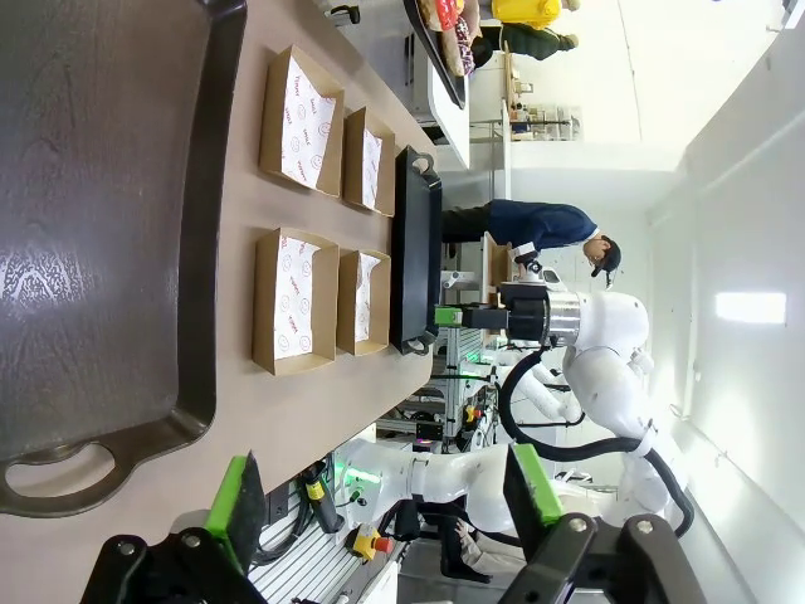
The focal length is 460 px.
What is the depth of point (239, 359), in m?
0.413
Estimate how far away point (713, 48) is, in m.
3.065
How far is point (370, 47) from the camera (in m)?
2.568
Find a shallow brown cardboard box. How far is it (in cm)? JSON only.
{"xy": [325, 258], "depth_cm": 53.8}
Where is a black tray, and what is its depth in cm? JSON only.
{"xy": [116, 97], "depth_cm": 24.5}
